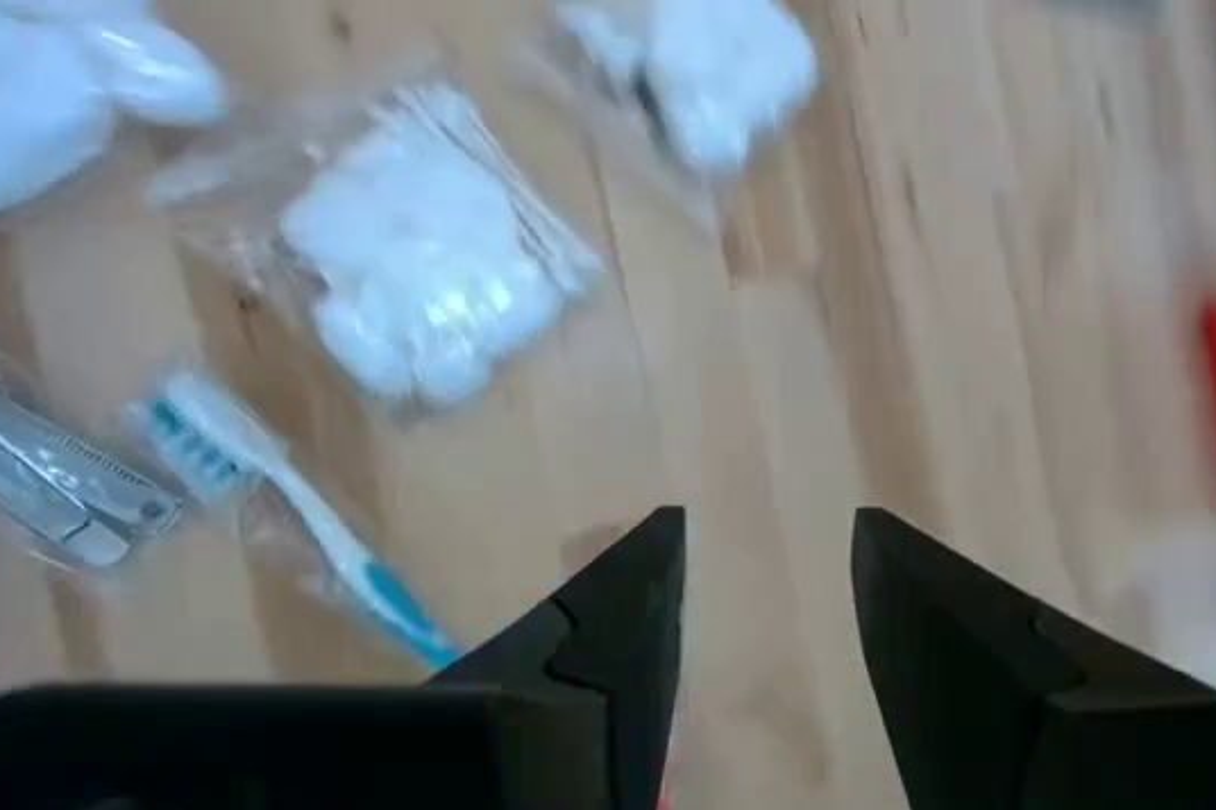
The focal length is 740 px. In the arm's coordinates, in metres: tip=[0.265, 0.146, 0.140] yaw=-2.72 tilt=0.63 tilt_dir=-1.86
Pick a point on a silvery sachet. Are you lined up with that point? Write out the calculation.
Silvery sachet: at (55, 479)
Spot straight below the gripper: (534, 506)
Error right in the picture ≈ -0.126 m
Error up in the picture ≈ 0.007 m
Picture right, in the arm's axes = (cos(yaw), sin(yaw)) = (cos(-2.72), sin(-2.72)) = (-0.912, -0.409)
Picture up, in the arm's axes = (-sin(yaw), cos(yaw)) = (0.409, -0.912)
Move = error right · picture right + error up · picture up = -0.126 · (-0.912, -0.409) + 0.007 · (0.409, -0.912) = (0.118, 0.045) m
Target = tip + move = (0.265, 0.146) + (0.118, 0.045) = (0.383, 0.191) m
Distance to move = √(0.118² + 0.045²) = 0.126 m
Lined up (within 0.02 m)? 0.126 ≥ 0.02, so no
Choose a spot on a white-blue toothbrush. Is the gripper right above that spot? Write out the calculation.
White-blue toothbrush: at (318, 534)
Spot straight below the gripper: (534, 506)
Error right in the picture ≈ -0.065 m
Error up in the picture ≈ -0.007 m
Picture right, in the arm's axes = (cos(yaw), sin(yaw)) = (cos(-2.72), sin(-2.72)) = (-0.912, -0.409)
Picture up, in the arm's axes = (-sin(yaw), cos(yaw)) = (0.409, -0.912)
Move = error right · picture right + error up · picture up = -0.065 · (-0.912, -0.409) + (-0.007) · (0.409, -0.912) = (0.056, 0.033) m
Target = tip + move = (0.265, 0.146) + (0.056, 0.033) = (0.321, 0.179) m
Distance to move = √(0.056² + 0.033²) = 0.065 m
Lined up (within 0.02 m)? 0.065 ≥ 0.02, so no
